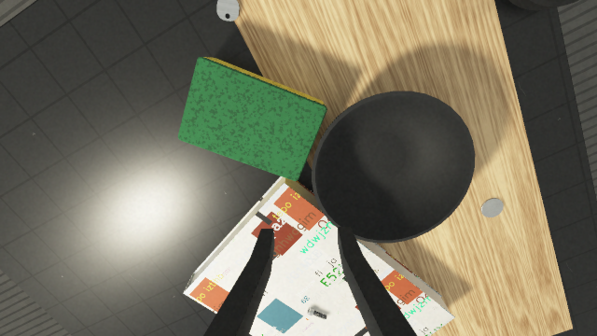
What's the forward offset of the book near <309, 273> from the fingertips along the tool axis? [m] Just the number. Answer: 0.116
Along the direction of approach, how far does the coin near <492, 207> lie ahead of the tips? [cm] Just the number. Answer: 15.1
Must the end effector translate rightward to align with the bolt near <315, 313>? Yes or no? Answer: yes
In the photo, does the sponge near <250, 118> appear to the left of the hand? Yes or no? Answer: yes
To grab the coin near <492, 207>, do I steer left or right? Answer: right
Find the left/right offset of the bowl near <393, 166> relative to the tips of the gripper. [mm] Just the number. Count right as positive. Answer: 90
